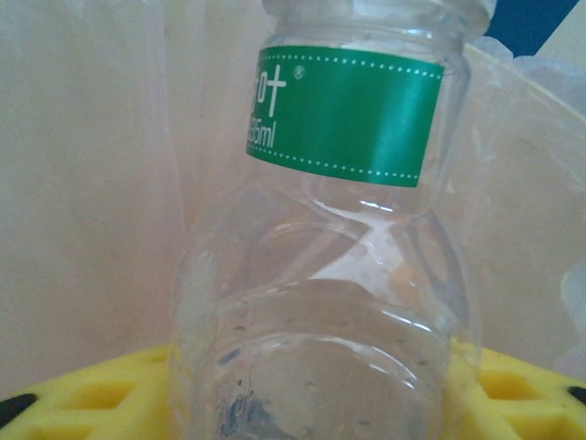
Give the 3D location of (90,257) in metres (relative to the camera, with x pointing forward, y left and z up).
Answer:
(0.192, 0.109, -0.020)

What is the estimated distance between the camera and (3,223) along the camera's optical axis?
0.447ft

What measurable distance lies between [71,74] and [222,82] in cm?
6.3

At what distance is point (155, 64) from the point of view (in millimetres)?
145

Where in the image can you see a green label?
[343,115]

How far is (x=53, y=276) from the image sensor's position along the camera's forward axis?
0.559ft

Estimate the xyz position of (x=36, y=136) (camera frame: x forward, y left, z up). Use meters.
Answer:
(0.133, 0.096, 0.031)

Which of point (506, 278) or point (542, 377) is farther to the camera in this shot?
point (506, 278)

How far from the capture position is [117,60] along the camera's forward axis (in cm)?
13.5

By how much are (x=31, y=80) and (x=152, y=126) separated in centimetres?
5.1

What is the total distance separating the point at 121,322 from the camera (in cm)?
24.1

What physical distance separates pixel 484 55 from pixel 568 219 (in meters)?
0.075

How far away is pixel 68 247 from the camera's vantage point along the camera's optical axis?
17.4cm

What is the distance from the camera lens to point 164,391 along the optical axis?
2.60 inches

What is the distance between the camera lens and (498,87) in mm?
151

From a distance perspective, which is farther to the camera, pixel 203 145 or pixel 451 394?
pixel 203 145

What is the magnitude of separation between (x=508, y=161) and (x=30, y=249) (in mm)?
211

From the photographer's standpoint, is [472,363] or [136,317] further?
[136,317]
